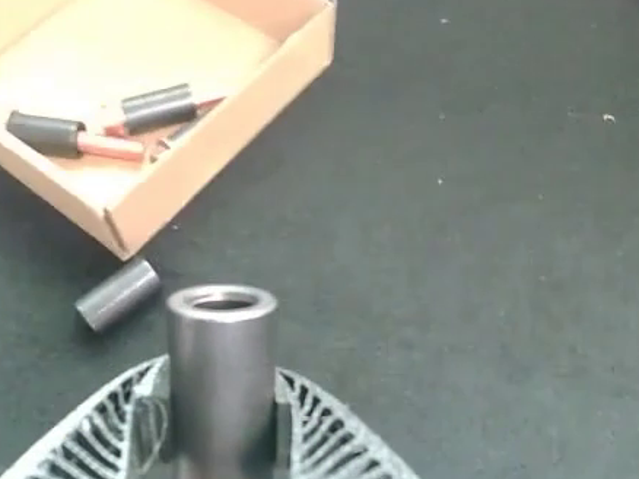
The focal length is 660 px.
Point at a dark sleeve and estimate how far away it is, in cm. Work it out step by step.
Pixel: (221, 354)
Edges: (171, 397), (275, 397)
Size in the image = 275 - 171 = 104 px
Real size ≈ 1.8 cm
Depth = focal length * real size / size in the image = 660 * 1.8 / 104 = 11.4 cm
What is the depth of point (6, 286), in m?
0.310
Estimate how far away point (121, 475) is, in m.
0.097
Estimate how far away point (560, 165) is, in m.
0.314
